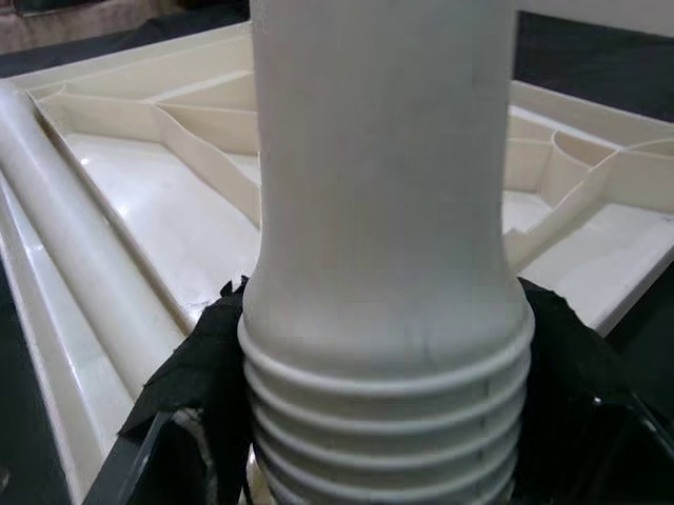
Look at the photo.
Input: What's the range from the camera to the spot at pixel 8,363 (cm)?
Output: 17.3 cm
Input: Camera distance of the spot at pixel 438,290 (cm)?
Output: 6.0 cm
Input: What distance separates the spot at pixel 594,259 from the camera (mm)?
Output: 199 mm
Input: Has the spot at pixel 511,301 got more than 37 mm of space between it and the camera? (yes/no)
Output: yes
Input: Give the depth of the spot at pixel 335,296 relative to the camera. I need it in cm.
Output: 6.1 cm
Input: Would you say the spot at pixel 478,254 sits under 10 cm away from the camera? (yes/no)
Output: yes
